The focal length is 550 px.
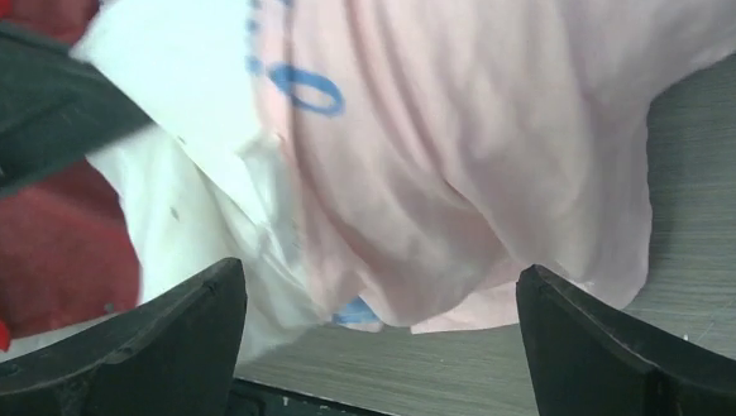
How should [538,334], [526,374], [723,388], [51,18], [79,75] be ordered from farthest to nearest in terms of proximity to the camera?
[51,18], [526,374], [79,75], [538,334], [723,388]

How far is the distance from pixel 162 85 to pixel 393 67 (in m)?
0.09

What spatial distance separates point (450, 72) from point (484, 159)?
34 mm

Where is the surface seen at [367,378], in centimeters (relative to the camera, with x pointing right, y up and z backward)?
(0.0, -16.4, -52.5)

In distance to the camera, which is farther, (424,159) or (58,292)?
(58,292)

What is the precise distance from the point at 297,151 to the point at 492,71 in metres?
0.07

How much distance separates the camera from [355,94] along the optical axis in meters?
0.18

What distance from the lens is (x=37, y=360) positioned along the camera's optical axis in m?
0.08

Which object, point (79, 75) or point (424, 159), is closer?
point (424, 159)

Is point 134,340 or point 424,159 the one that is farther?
point 424,159

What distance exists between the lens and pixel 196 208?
22.4 centimetres

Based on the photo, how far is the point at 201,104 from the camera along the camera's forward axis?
19.5cm

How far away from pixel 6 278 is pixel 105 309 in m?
0.12

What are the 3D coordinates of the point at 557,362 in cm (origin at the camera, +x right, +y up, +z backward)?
(4.0, -3.2, -11.3)

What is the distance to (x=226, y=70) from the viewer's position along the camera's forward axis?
0.19 m

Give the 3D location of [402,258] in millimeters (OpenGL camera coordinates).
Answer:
(14, -20, -216)

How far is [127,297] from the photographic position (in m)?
0.69

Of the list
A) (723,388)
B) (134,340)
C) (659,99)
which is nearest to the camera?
(723,388)

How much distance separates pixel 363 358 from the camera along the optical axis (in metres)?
0.53

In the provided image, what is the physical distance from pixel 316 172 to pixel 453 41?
0.211ft

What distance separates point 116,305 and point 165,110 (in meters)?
0.56

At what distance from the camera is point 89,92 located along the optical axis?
0.728 ft

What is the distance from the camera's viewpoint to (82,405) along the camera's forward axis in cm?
7.2
